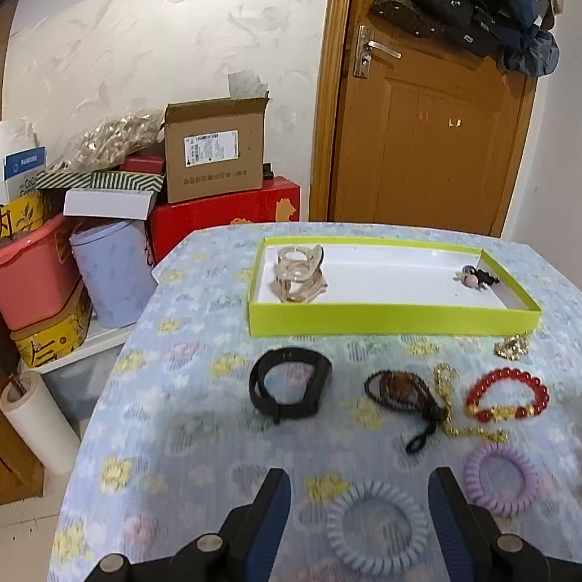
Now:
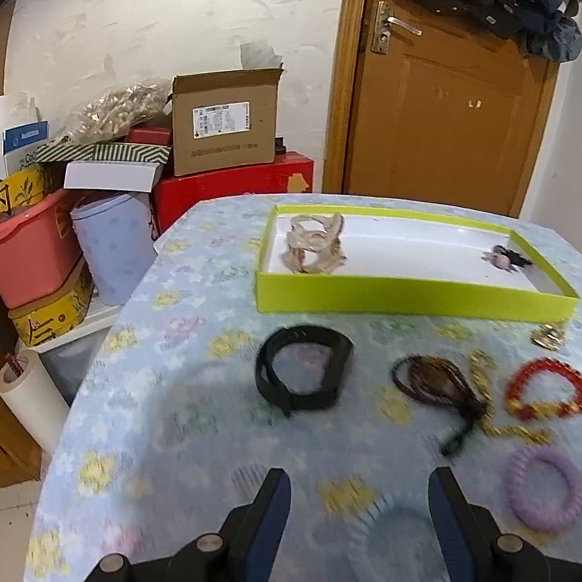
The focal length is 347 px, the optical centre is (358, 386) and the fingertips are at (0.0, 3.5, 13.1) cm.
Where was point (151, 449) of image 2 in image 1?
[164, 454]
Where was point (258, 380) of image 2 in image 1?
[252, 395]
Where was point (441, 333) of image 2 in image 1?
[411, 350]
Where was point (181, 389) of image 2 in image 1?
[187, 403]
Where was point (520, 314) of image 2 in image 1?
[485, 329]
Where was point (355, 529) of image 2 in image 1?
[333, 512]
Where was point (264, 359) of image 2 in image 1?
[257, 377]
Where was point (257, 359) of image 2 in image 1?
[251, 377]
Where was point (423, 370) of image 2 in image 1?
[392, 383]
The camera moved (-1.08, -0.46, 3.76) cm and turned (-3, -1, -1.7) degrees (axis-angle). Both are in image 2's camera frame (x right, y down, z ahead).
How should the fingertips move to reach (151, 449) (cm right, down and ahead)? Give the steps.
Same point in image 1: (164, 454)
Lens distortion: significant, but it mostly cancels in the depth
Without the rotation = (164, 454) rotated by (3, 1, 1.7) degrees = (172, 429)
Shift in x = 172 - 151 = 21 px
Pixels from centre = 172 - 358 = -186 px
Depth = (focal length · move right - pixels from centre · move ahead) / shift = (347 · (-1.08) - (-186) · 3.76) / 21 = (-374.76 - (-699.36)) / 21 = 324.6 / 21 = 15.5 cm
Right of the camera ≈ -10.7 cm
Down from the camera ≈ 3.3 cm
Offset = (right, down, depth) - fingertips = (-10.7, 3.3, 15.5) - (0.0, 3.5, 13.1) = (-10.7, -0.2, 2.4) cm
Between the fingers? no
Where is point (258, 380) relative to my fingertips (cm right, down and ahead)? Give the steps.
Same point in image 1: (252, 395)
Lens distortion: small
Without the rotation = (252, 395) rotated by (3, 1, 1.7) degrees = (259, 374)
Shift in y = 374 - 380 = -6 px, too small to triangulate
Depth by eye ≈ 18.3 cm
Right of the camera = (x - centre x) · depth / focal length = (258 - 358) · 18.3 / 347 = -5.3 cm
Down from the camera = (y - centre y) · depth / focal length = (380 - 386) · 18.3 / 347 = -0.3 cm
Offset = (right, down, depth) - fingertips = (-5.3, -0.3, 18.3) - (0.0, 3.5, 13.1) = (-5.3, -3.8, 5.2) cm
Between the fingers? no
